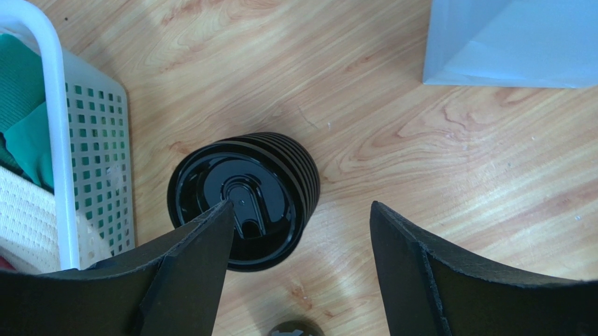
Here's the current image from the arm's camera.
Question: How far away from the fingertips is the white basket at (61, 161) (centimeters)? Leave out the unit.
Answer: 16.2

